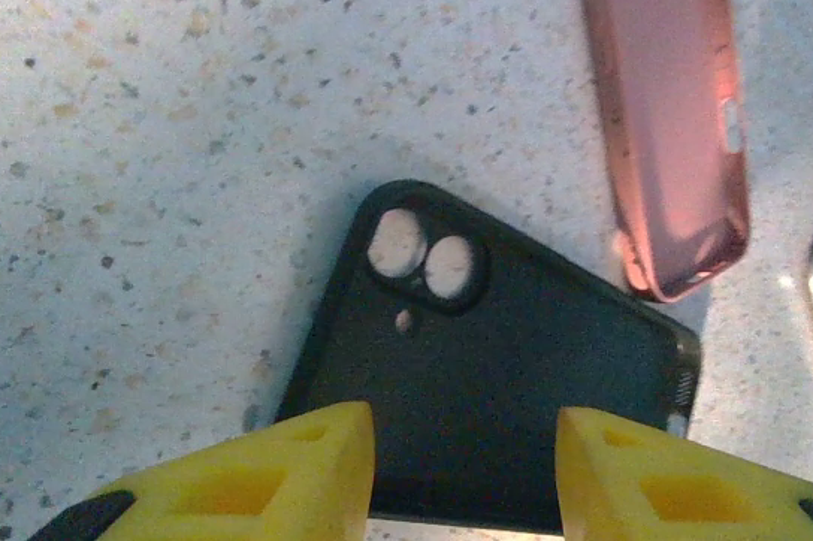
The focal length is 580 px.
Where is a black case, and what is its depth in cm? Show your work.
Location: (486, 374)
Opposite edges: (411, 521), (559, 254)
Size in the image = sqrt((559 - 411)**2 + (521 - 254)**2) = 305 px
True size ~ 7.9 cm
Depth = focal length * true size / size in the image = 580 * 7.9 / 305 = 15.0 cm
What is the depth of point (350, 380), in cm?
12.9
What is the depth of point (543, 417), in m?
0.167
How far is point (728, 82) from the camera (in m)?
0.231
